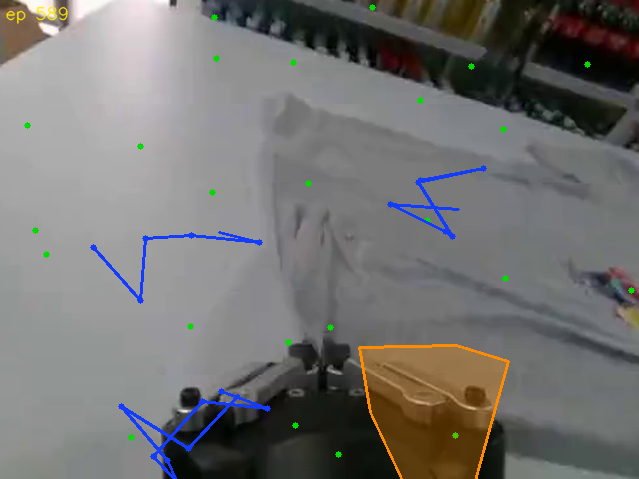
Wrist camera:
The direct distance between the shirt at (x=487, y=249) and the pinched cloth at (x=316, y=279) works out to 0.16 m.
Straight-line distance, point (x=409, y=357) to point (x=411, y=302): 0.04 m.
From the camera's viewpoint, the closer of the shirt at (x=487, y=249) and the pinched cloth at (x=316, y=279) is the pinched cloth.
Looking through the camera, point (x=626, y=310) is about 0.35 m away.
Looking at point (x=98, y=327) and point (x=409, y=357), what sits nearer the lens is point (x=98, y=327).
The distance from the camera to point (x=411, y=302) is 0.27 m.
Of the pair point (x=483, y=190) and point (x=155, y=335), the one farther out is point (x=483, y=190).
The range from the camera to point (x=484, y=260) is 0.34 m.
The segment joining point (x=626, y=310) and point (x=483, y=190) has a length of 0.16 m.
